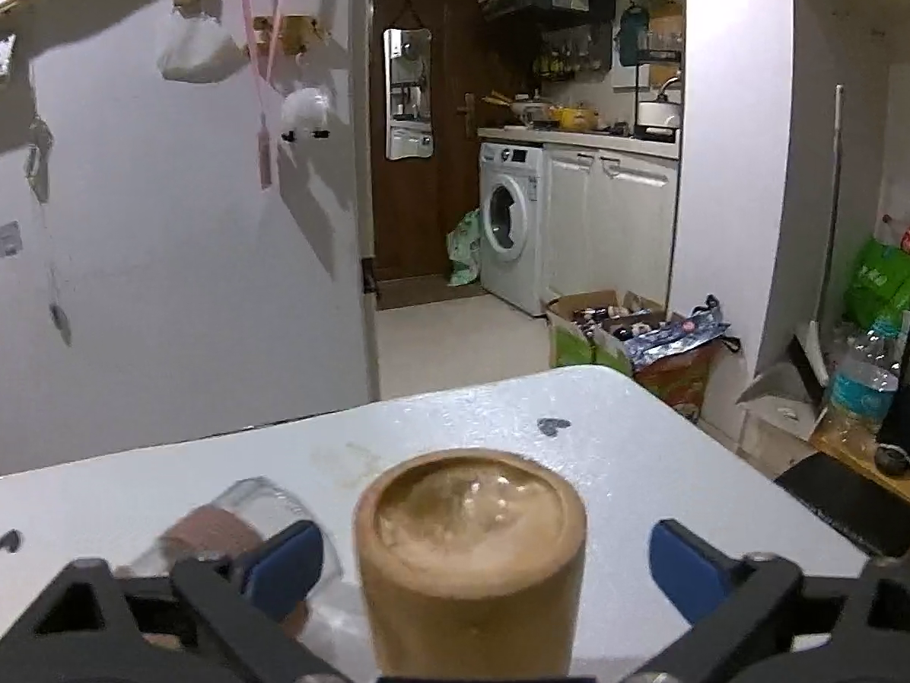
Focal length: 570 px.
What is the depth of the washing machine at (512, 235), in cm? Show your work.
Real size ≈ 78.1 cm
Edge pixels: (512, 144), (512, 304)
Size in pixels = 304 - 144 = 160 px
Depth = focal length * real size / size in pixels = 570 * 78.1 / 160 = 278.2 cm
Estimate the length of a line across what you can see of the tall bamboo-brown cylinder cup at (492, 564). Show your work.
Real size ≈ 5.9 cm
Edge pixels: (358, 564), (583, 564)
Size in pixels = 583 - 358 = 225 px
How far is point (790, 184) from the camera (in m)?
1.24
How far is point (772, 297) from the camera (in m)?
1.39
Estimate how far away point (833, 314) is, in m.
1.44
